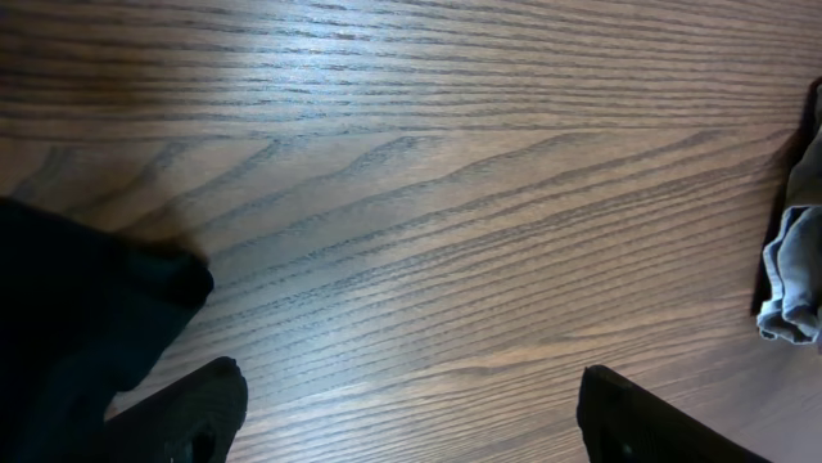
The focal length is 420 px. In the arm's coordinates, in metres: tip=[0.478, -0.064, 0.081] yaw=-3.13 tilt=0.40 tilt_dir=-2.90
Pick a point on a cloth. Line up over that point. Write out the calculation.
Cloth: at (791, 252)
Spot straight below the gripper: (329, 241)
Gap right in the picture ≈ 0.332 m
Gap up in the picture ≈ -0.053 m
Picture right, in the arm's axes = (cos(yaw), sin(yaw)) = (cos(-3.13), sin(-3.13)) = (-1.000, -0.012)
Picture up, in the arm's axes = (-sin(yaw), cos(yaw)) = (0.012, -1.000)
Move = gap right × picture right + gap up × picture up = 0.332 × (-1.000, -0.012) + (-0.053) × (0.012, -1.000) = (-0.333, 0.049) m
Target = tip + move = (0.478, -0.064) + (-0.333, 0.049) = (0.145, -0.015) m
Length of the move = √((-0.333)² + 0.049²) = 0.337 m
Already lined up (within 0.02 m)? 0.337 ≥ 0.02, so no
